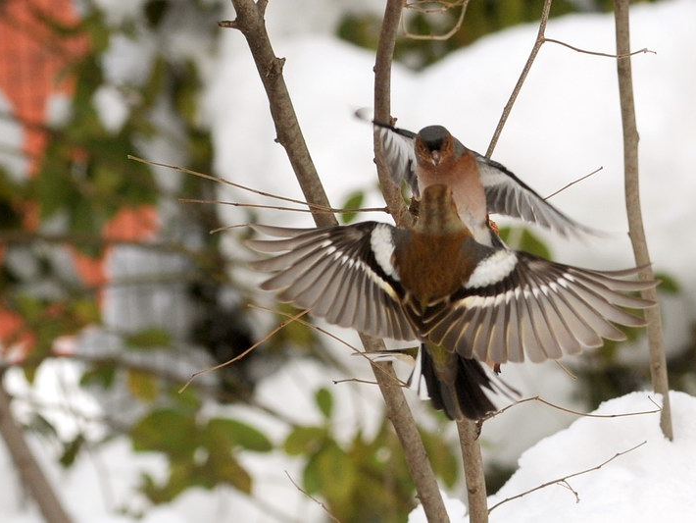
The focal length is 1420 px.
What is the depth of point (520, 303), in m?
0.92
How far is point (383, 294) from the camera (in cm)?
94.1
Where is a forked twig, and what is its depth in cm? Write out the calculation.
Position in the image: (227, 183)
Edge pixels: (127, 156), (329, 211)
Apparent size = √((329 − 127)² + (211 − 156)²) = 209 px
True size ≈ 12.6 cm
Depth = focal length × true size ÷ apparent size = 1420 × 12.6 ÷ 209 = 85.6 cm
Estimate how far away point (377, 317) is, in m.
0.92
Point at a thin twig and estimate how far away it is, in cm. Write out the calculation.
Position in the image: (281, 208)
Edge pixels: (177, 200), (387, 212)
Apparent size = √((387 − 177)² + (212 − 200)²) = 210 px
True size ≈ 13.1 cm
Depth = focal length × true size ÷ apparent size = 1420 × 13.1 ÷ 210 = 88.6 cm
